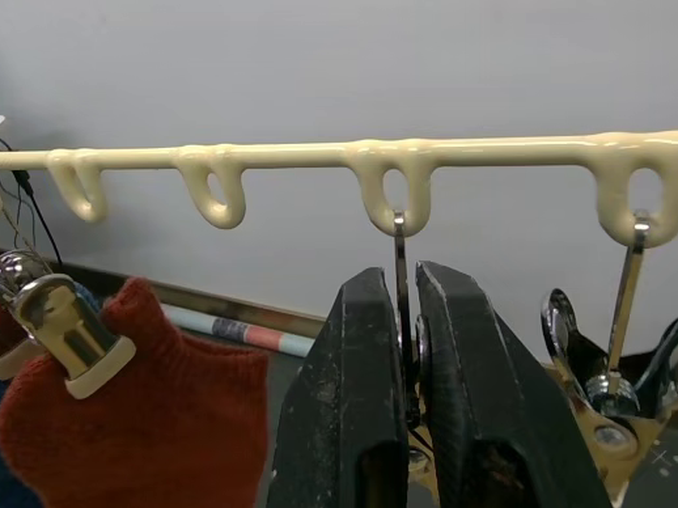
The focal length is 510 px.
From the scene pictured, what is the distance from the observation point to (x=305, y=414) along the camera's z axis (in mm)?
66

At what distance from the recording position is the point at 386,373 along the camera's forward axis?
6.8 centimetres

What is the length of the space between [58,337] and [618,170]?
131 mm

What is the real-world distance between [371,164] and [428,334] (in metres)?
0.042

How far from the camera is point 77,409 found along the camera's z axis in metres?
0.132

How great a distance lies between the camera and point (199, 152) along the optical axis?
0.127 m

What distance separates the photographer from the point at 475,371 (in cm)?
6.8

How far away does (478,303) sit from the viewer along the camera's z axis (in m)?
0.081

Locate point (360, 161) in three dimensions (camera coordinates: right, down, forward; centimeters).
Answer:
(0.5, -2.0, 10.9)

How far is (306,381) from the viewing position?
0.071 m

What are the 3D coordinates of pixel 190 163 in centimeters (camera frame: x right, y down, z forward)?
(-3.7, -2.3, 12.8)

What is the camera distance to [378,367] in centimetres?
6.9

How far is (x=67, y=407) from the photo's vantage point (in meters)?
0.132

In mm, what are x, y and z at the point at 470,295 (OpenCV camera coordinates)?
(21, 7, 83)

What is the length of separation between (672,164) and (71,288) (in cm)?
13.7

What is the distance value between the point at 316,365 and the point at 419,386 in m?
0.020
